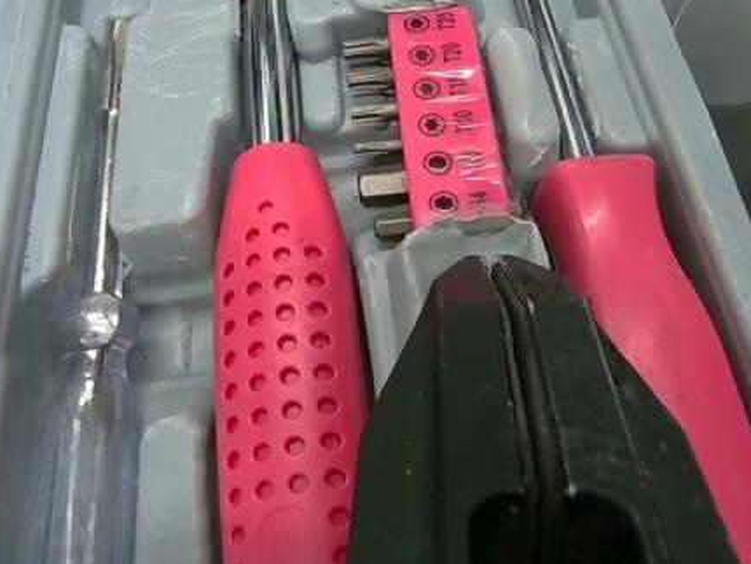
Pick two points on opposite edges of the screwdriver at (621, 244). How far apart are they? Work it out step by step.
True size ≈ 1.7 cm
Edge pixels: (559, 268), (662, 230)
Size in the image = √((662 − 559)² + (268 − 230)²) = 110 px
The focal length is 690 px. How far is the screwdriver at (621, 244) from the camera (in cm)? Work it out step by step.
Distance from the camera = focal length × true size / size in the image = 690 × 1.7 / 110 = 10.7 cm
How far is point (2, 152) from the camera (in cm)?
10.9
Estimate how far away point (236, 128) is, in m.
0.121
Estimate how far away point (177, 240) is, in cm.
10.8
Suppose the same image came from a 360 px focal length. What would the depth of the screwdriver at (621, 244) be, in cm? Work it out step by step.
Distance from the camera = focal length × true size / size in the image = 360 × 1.7 / 110 = 5.6 cm
